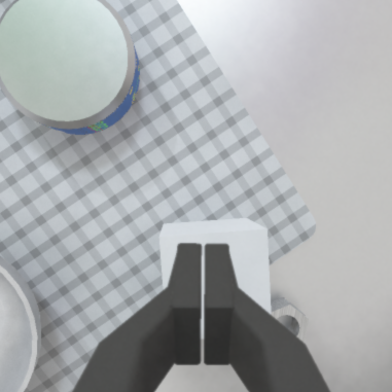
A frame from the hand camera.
### Kindly provide the distance between the nut at (287, 309) and the can at (66, 59).
Approx. 22.1cm.

### Given 10cm, is the nut at (287, 309) nearer the camera than that?
No.

### What's the distance from my viewpoint to the can at (66, 59)?
Approx. 21.6cm.

